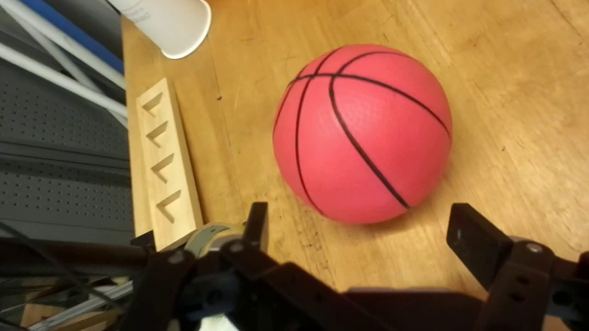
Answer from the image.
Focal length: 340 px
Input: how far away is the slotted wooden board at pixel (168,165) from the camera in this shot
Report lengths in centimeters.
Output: Approximately 38.0 cm
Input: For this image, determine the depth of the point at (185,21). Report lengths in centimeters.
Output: Approximately 41.3 cm
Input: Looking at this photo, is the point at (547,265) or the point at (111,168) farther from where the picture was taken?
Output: The point at (111,168)
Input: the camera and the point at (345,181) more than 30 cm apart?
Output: No
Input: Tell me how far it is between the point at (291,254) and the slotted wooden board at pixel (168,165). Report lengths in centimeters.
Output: Approximately 18.0 cm
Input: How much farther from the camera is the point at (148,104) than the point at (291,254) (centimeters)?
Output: Approximately 13.0 cm
